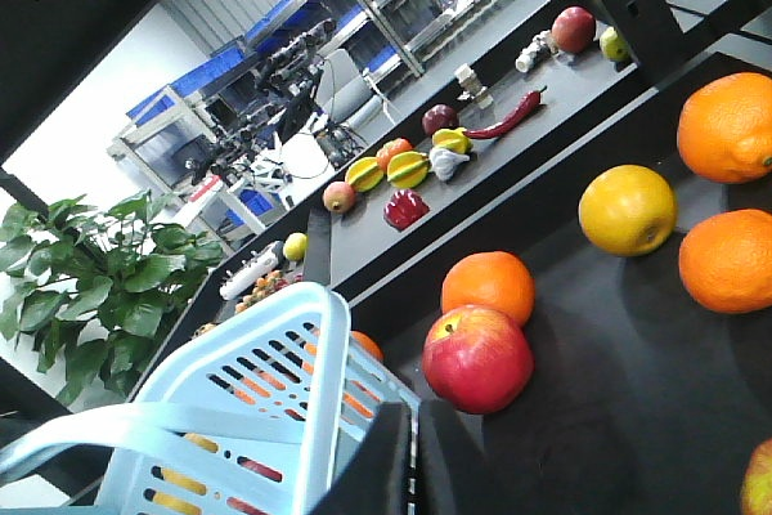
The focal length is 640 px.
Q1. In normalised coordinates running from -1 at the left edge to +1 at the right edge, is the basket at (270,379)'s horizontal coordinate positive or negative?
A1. negative

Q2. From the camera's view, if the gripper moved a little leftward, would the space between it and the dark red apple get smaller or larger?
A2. larger

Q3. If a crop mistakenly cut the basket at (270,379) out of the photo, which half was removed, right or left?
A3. left

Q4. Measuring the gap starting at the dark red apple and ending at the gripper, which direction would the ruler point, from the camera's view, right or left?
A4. left

